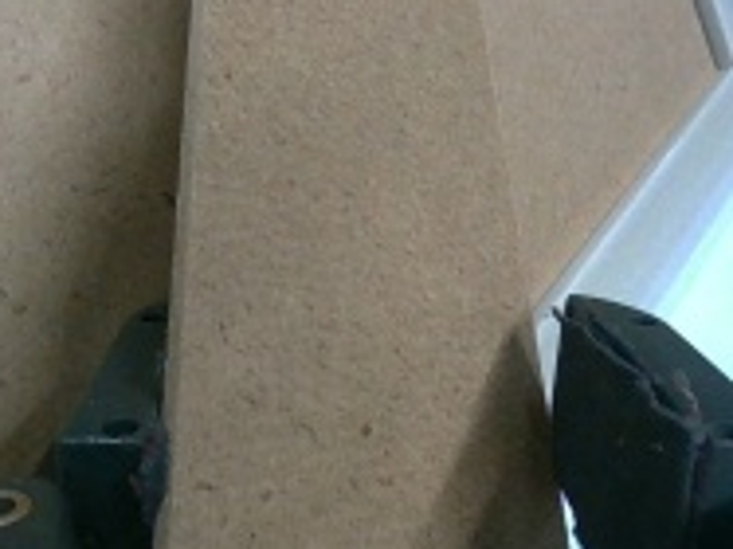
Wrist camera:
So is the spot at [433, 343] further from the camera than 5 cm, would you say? Yep
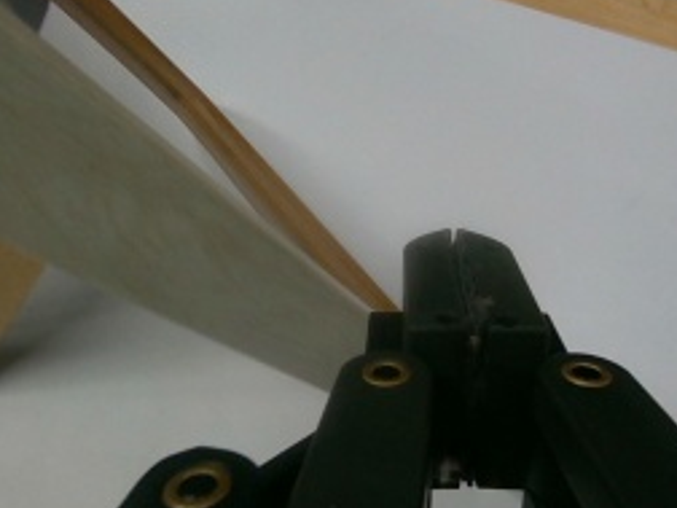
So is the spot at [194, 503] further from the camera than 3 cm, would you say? Yep
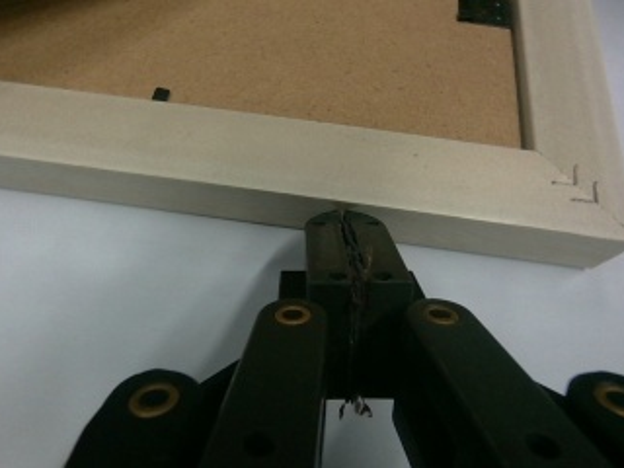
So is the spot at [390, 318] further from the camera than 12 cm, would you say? Nope
